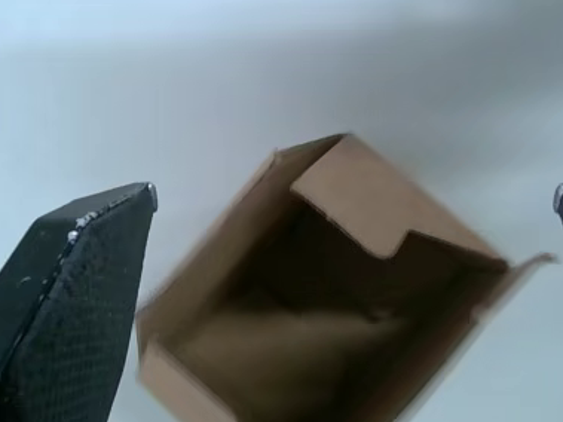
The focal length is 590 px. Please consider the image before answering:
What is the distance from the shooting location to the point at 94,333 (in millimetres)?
77

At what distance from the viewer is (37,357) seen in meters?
0.063

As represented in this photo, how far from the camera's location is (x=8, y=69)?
24.0 centimetres

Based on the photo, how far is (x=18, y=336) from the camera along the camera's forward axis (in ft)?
0.199

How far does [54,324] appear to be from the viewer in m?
0.066

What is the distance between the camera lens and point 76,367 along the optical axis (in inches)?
2.83

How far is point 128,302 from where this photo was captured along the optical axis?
0.297ft

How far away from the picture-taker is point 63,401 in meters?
0.069

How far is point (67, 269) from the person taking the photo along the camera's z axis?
6.8cm
